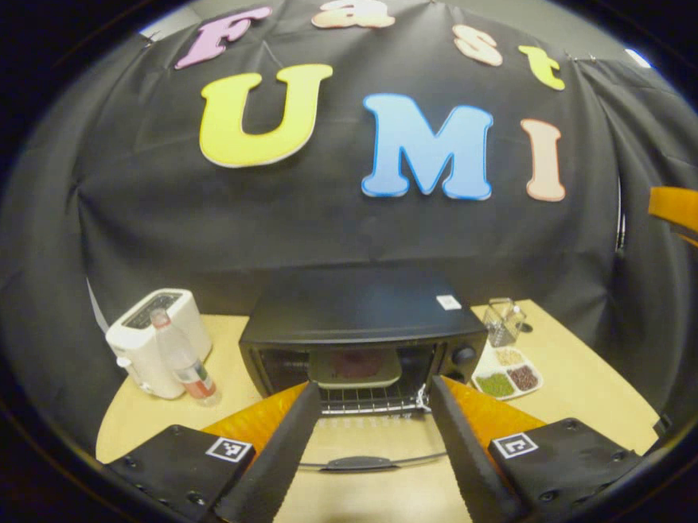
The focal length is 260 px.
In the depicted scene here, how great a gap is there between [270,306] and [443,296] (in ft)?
0.960

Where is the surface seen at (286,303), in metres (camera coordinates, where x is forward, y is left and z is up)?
(0.410, 0.106, -0.078)

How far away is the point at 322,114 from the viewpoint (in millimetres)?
530

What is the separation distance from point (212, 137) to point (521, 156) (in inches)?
33.26

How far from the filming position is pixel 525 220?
24.44 inches

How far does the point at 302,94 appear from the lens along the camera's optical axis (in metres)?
0.505

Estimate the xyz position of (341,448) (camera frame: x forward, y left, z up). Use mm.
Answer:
(291, 19, -326)

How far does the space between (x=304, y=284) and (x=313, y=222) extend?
0.672 ft

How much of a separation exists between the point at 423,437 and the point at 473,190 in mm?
655

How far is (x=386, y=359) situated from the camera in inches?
16.03

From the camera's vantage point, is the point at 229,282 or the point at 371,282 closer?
the point at 371,282

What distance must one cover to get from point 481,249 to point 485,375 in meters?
0.395

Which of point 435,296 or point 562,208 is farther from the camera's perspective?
point 562,208

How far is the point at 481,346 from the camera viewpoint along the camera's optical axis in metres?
0.315

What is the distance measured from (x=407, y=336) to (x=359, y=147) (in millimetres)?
495

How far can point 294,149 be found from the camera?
53.9 centimetres

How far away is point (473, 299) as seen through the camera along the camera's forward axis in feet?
2.320

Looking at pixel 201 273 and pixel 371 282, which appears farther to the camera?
pixel 201 273

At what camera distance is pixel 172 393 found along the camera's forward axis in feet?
1.148

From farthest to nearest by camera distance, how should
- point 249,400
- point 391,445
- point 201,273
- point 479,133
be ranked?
point 201,273, point 479,133, point 249,400, point 391,445

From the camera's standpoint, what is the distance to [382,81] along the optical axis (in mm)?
502

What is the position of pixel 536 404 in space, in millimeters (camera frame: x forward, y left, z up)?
(309, -352, -312)

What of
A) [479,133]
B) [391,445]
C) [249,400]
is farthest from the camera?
[479,133]
